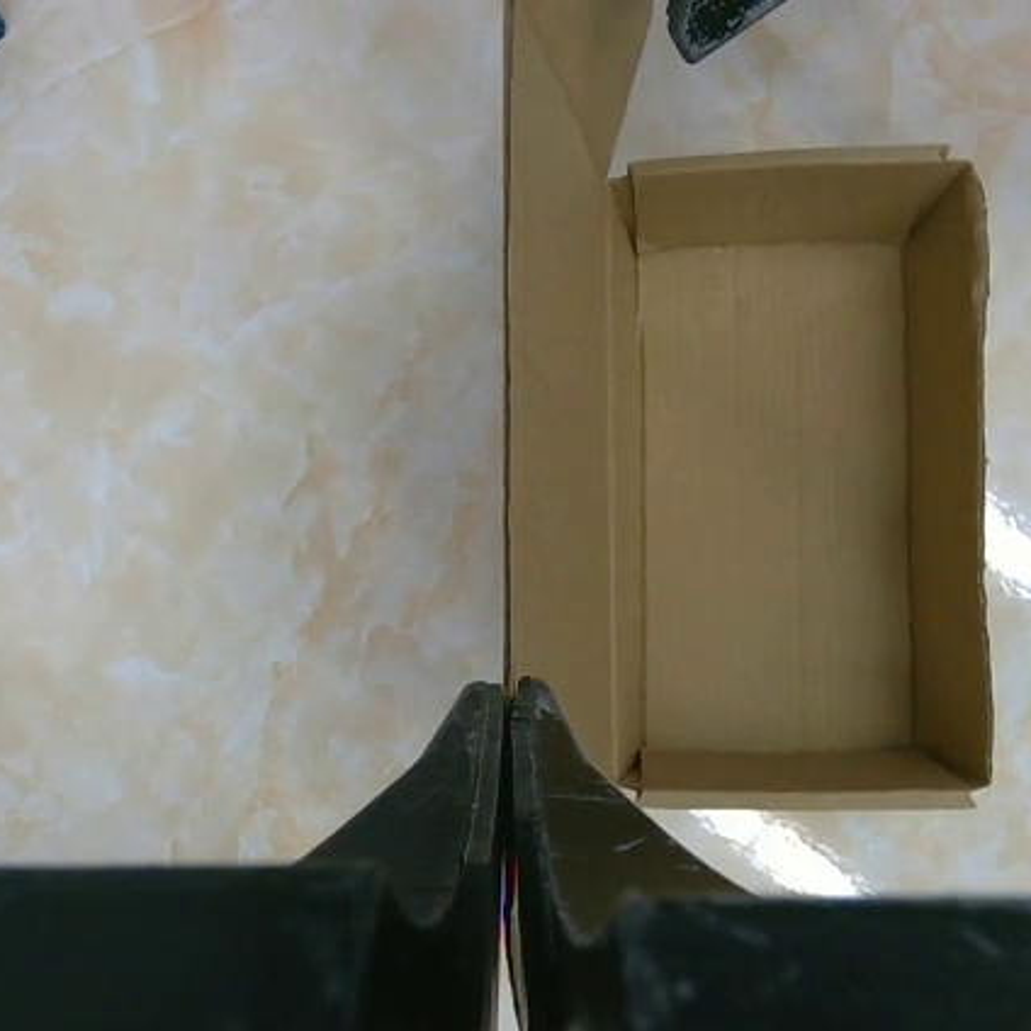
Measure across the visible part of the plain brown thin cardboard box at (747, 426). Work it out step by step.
True size ≈ 18.6 cm
Endpoints: (746, 157), (750, 804)
Size in pixels = sqrt((750 - 746)^2 + (804 - 157)^2) = 647 px
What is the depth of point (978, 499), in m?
0.277
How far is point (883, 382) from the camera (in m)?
0.310
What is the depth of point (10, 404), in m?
0.342
